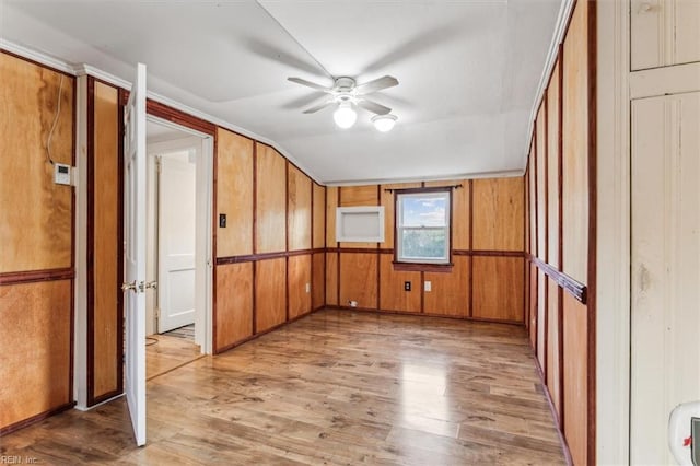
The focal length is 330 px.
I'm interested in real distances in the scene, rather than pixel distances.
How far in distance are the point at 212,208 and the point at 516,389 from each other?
10.2 feet

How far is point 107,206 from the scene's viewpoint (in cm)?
242

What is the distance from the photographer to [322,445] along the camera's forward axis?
1.91m

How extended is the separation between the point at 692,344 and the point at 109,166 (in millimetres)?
3261

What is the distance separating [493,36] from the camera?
6.28 ft

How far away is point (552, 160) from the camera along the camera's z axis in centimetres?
214

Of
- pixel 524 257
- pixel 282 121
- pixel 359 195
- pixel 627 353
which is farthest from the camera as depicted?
pixel 359 195

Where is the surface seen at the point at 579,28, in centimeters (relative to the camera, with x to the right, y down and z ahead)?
(98, -87, 142)

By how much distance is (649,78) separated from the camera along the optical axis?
43.9 inches

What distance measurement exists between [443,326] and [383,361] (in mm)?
1489

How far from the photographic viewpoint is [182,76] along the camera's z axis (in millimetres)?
2400

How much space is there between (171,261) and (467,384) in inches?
146

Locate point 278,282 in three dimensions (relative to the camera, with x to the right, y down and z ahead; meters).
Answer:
(-0.92, 0.64, 4.30)

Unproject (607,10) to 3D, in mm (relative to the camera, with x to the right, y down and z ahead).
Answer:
(910, -787, 1181)

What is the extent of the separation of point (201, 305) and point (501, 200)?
392 centimetres

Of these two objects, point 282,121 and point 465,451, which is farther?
point 282,121

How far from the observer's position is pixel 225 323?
11.3 ft

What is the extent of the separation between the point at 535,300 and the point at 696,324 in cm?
221

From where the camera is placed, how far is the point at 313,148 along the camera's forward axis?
431 cm

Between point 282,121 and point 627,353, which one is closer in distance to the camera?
point 627,353

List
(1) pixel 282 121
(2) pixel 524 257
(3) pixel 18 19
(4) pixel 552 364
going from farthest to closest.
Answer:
(2) pixel 524 257 → (1) pixel 282 121 → (4) pixel 552 364 → (3) pixel 18 19

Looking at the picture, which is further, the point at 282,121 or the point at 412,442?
the point at 282,121

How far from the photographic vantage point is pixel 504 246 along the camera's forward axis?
4.50 meters
